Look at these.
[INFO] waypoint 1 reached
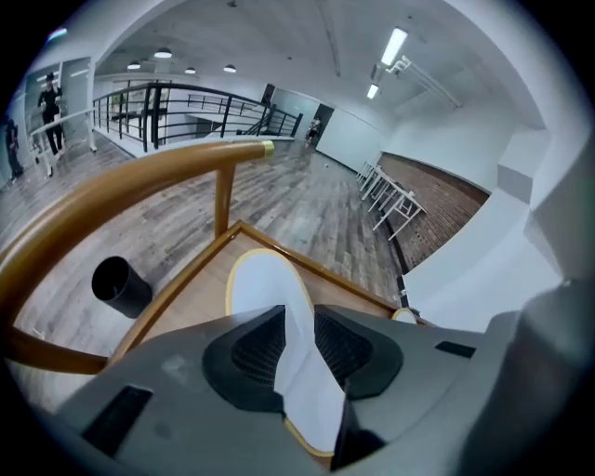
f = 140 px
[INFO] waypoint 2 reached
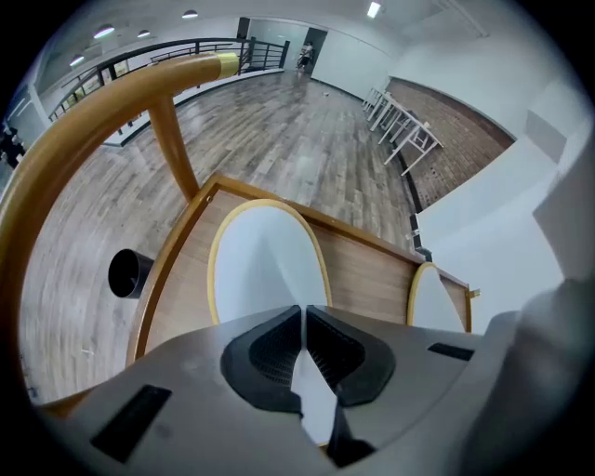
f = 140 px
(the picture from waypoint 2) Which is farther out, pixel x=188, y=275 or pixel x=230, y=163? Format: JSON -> {"result": "pixel x=230, y=163"}
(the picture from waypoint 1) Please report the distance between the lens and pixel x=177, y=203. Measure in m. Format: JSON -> {"result_m": 0.97}
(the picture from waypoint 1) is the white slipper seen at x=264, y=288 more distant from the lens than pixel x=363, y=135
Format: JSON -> {"result": false}
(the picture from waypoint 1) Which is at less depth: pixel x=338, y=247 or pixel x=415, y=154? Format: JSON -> {"result": "pixel x=338, y=247"}
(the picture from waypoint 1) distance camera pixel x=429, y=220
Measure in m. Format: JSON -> {"result_m": 1.57}
